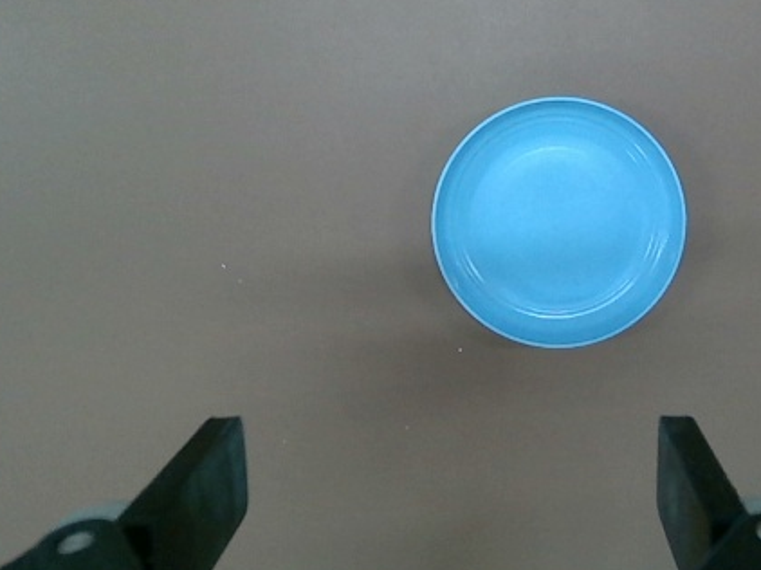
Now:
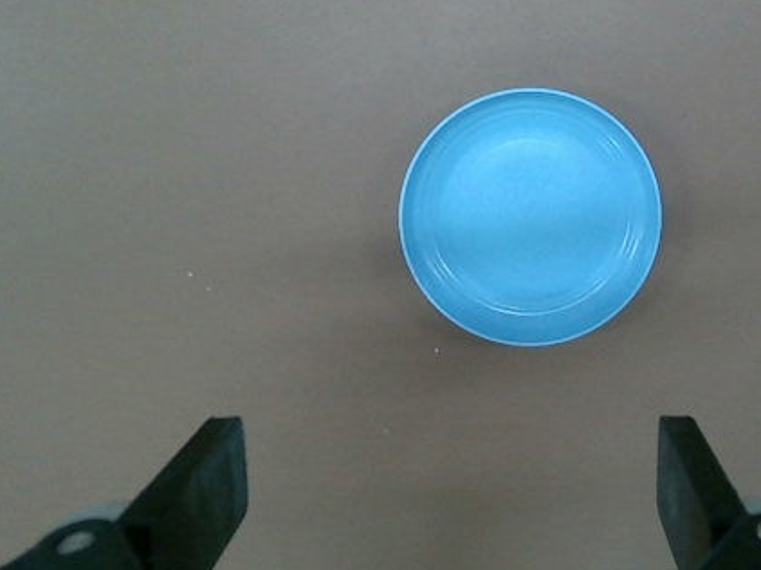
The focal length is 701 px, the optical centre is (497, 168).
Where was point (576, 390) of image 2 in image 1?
[595, 394]
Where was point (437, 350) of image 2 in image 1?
[461, 350]
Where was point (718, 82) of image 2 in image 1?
[744, 98]
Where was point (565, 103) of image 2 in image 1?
[597, 113]
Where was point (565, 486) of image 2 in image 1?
[581, 489]
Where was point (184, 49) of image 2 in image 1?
[230, 47]
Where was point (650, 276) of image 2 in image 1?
[671, 285]
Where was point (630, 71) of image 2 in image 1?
[659, 85]
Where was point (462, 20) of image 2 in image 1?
[500, 30]
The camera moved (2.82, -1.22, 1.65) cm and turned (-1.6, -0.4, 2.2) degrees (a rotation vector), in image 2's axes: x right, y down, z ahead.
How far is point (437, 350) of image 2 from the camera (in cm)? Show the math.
Same point in image 1: (461, 350)
Lens distortion: small
Without the rotation = (461, 350) rotated by (1.6, 0.4, -2.2) degrees = (473, 330)
Disparity in x = 473 − 437 = 36 px
Pixels from centre = 473 − 497 = -24 px
Depth = (focal length × move right − pixels from centre × move ahead) / disparity = (701 × 2.82 − (-24) × 1.65) / 36 = (1976.82 − (-39.6)) / 36 = 2016.42 / 36 = 56.0 cm
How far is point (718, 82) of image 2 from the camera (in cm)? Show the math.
Same point in image 1: (744, 98)
Lens distortion: small
Without the rotation = (744, 98) rotated by (1.6, 0.4, -2.2) degrees = (747, 68)
Disparity in x = 747 − 718 = 29 px
Pixels from centre = 747 − 497 = 250 px
Depth = (focal length × move right − pixels from centre × move ahead) / disparity = (701 × 2.82 − 250 × 1.65) / 29 = (1976.82 − 412.5) / 29 = 1564.32 / 29 = 53.9 cm
